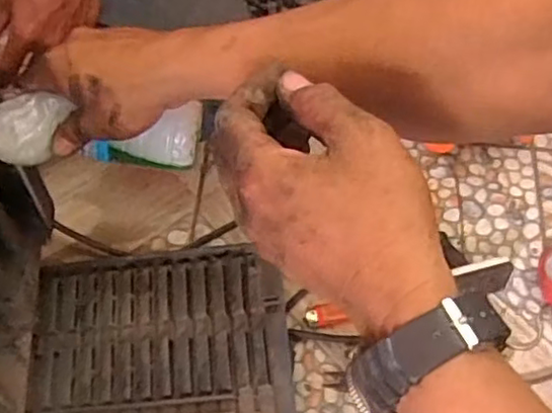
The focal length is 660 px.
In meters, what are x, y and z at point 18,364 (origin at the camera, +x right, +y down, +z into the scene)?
(-0.219, 0.135, 0.564)

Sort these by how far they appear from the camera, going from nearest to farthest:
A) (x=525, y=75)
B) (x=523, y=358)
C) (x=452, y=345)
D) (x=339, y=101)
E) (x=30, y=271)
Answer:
(x=452, y=345) < (x=339, y=101) < (x=525, y=75) < (x=30, y=271) < (x=523, y=358)

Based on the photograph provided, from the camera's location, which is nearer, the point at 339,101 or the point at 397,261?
the point at 397,261

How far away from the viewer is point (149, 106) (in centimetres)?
43.3

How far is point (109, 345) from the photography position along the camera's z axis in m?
0.65

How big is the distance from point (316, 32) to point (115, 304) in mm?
401

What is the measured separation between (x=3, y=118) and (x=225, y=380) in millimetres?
311

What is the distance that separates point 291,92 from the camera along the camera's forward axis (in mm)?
323

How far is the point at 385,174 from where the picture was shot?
0.926 ft

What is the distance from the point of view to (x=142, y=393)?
2.041ft

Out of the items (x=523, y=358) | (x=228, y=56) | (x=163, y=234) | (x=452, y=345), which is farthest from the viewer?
(x=163, y=234)

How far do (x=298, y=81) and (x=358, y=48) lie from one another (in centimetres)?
5.1

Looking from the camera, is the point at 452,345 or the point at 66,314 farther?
the point at 66,314

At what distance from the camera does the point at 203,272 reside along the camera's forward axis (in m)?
0.69

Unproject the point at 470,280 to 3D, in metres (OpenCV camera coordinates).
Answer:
(0.199, 0.076, 0.676)

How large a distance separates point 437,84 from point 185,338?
1.307ft

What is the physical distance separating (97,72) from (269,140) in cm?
17.9

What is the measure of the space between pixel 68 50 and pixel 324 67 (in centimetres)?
18.4

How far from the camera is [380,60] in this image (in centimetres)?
35.9

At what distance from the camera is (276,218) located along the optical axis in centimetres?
29.0

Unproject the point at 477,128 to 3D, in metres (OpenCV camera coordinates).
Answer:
(0.112, -0.044, 0.370)

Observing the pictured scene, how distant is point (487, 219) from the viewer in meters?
0.76

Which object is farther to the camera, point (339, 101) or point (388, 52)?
point (388, 52)
